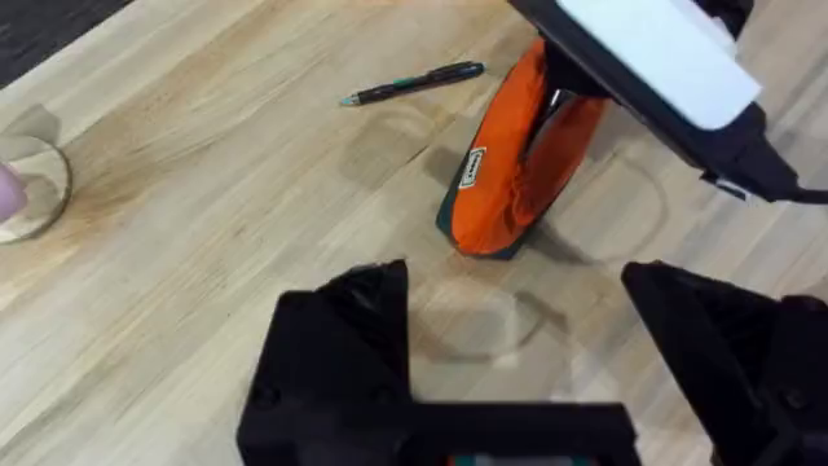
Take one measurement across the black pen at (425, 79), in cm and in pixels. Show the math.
True size ≈ 14.5 cm
Edges: (341, 101), (485, 65)
Size in the image = √((485 - 341)² + (101 - 65)²) = 148 px
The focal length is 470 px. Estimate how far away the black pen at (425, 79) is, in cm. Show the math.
Depth = focal length × true size / size in the image = 470 × 14.5 / 148 = 46.0 cm
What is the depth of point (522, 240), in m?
0.420
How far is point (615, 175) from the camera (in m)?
0.450
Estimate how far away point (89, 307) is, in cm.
39.5
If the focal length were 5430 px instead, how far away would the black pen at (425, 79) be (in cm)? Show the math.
Depth = focal length × true size / size in the image = 5430 × 14.5 / 148 = 532.0 cm
